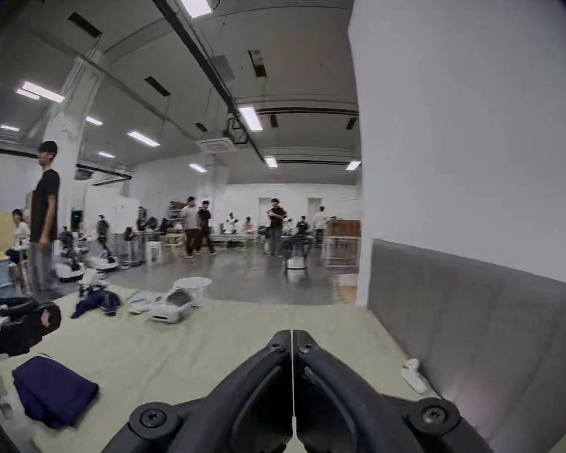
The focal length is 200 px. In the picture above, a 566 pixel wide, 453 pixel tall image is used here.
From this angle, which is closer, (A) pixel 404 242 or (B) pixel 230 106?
(A) pixel 404 242

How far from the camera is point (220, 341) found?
65.5 centimetres

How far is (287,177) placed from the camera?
761.0 cm

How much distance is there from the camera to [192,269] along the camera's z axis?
3864mm

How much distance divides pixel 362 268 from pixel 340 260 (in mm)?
3784

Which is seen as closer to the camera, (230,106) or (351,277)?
(351,277)

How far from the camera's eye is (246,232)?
7.429 metres

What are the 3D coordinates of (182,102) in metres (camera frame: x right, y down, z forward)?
(-3.386, -4.228, 5.537)

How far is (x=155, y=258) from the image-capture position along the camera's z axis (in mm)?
4152

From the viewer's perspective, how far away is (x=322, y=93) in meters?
5.297

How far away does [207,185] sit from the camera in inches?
305.92

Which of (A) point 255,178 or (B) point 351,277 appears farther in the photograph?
(A) point 255,178

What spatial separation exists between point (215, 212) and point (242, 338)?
24.224 feet

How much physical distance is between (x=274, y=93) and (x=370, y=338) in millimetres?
6637

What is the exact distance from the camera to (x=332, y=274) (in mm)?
3631

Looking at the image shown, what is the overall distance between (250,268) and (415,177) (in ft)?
12.517

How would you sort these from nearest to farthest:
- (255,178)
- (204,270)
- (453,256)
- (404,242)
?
(453,256) < (404,242) < (204,270) < (255,178)

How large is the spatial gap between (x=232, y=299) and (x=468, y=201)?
8.176 ft

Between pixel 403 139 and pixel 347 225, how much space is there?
3.616 m

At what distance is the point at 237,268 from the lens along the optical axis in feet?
13.511

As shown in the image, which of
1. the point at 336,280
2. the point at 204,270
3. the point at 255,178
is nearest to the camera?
the point at 336,280

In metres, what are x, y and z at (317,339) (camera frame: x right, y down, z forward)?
(0.128, 0.433, 0.688)

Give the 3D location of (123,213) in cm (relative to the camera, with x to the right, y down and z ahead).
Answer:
(-436.3, -44.7, 446.1)
